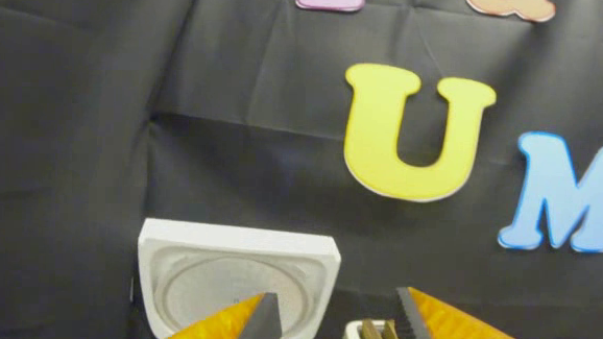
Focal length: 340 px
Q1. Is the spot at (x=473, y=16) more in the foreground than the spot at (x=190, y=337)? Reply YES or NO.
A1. NO.

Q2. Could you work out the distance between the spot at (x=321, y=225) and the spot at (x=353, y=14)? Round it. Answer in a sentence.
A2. I get 67 cm.

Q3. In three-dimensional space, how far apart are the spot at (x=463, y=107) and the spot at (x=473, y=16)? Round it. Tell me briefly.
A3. approx 30 cm

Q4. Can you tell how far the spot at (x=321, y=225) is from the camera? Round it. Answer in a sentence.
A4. It's 85 cm away.

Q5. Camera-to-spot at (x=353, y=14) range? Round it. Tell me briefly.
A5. Looks like 83 cm.

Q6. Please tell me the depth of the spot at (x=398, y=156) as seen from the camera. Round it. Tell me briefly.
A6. About 79 cm.

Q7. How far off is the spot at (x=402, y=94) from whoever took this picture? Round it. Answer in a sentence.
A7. I'd estimate 77 cm.

